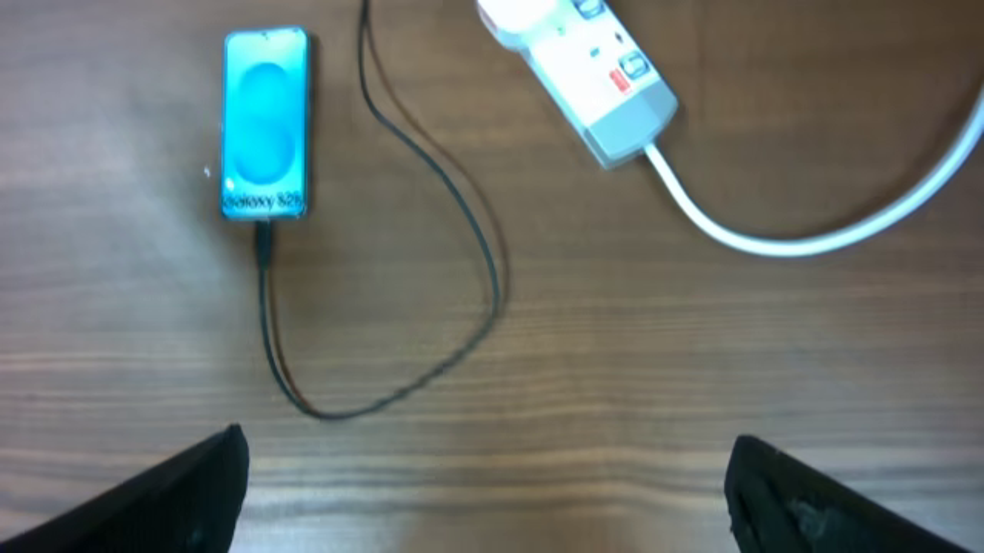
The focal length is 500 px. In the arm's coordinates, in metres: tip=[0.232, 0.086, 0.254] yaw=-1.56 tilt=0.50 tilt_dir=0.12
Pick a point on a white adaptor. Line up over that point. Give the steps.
White adaptor: pixel (603, 82)
Going straight down, the gripper lands at: (511, 347)
Gap right in the image ≈ 0.063 m
Gap up in the image ≈ 0.183 m
Image right, in the arm's axes = (cos(yaw), sin(yaw)) = (cos(-1.56), sin(-1.56)) = (0.011, -1.000)
Image up, in the arm's axes = (-sin(yaw), cos(yaw)) = (1.000, 0.011)
Move = gap right × image right + gap up × image up = 0.063 × (0.011, -1.000) + 0.183 × (1.000, 0.011) = (0.184, -0.061) m
Goal = tip + move = (0.232, 0.086) + (0.184, -0.061) = (0.416, 0.025) m
Distance to move = √(0.184² + (-0.061)²) = 0.194 m
Lined up already (within 0.02 m)? 0.194 ≥ 0.02, so no
